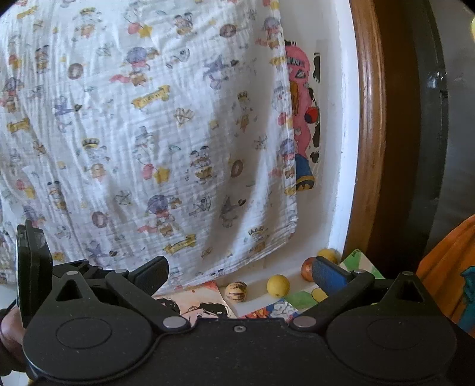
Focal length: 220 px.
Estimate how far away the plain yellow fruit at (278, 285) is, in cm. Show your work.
Actual span ≈ 5.6 cm
Edge pixels: (273, 296), (283, 275)
Apparent span = √((283 − 273)² + (296 − 275)²) = 23 px
Depth = focal length × actual span ÷ apparent span = 220 × 5.6 ÷ 23 = 53.6 cm
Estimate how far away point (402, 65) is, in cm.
37.9
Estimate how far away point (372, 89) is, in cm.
39.7
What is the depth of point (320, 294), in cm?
51.1
